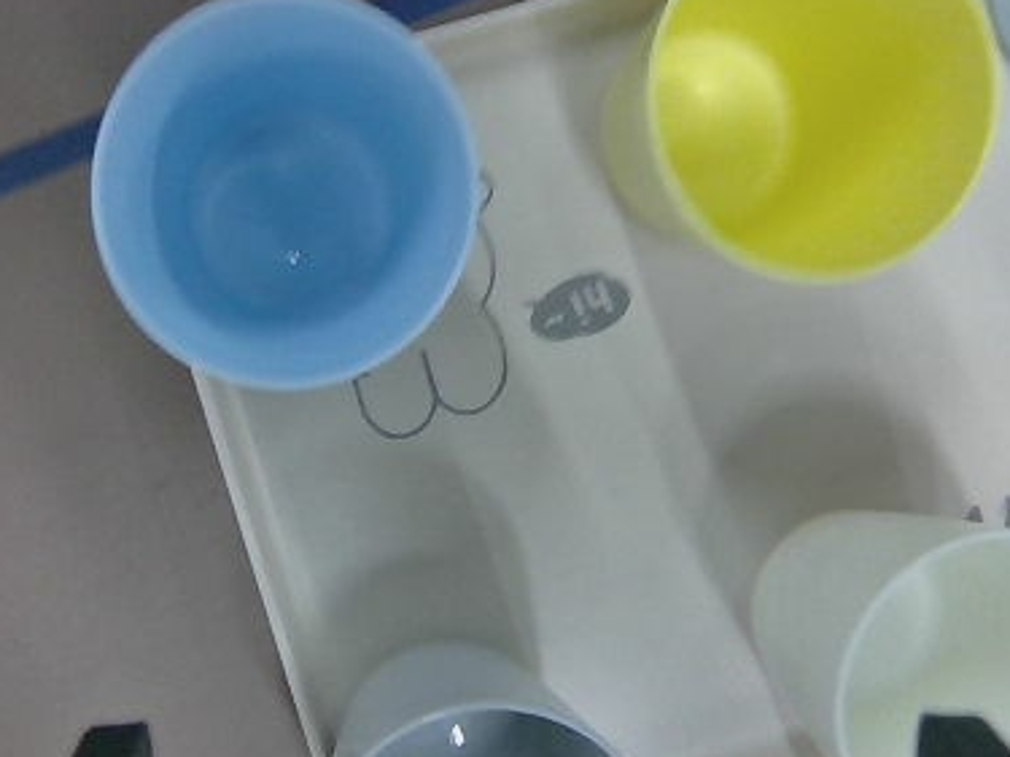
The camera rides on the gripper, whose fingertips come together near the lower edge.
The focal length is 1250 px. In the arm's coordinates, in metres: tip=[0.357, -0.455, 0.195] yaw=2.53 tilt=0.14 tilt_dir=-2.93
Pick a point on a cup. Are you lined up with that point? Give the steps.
Cup: at (289, 198)
Where the gripper would land: (419, 505)
Gap right in the picture ≈ -0.032 m
Gap up in the picture ≈ 0.082 m
Picture right, in the arm's axes = (cos(yaw), sin(yaw)) = (cos(2.53), sin(2.53)) = (-0.819, 0.574)
Picture up, in the arm's axes = (-sin(yaw), cos(yaw)) = (-0.574, -0.819)
Move = gap right × picture right + gap up × picture up = -0.032 × (-0.819, 0.574) + 0.082 × (-0.574, -0.819) = (-0.021, -0.086) m
New position = tip + move = (0.357, -0.455) + (-0.021, -0.086) = (0.336, -0.541) m
Length of the move = √((-0.021)² + (-0.086)²) = 0.089 m
Lined up (within 0.02 m)? 0.089 ≥ 0.02, so no
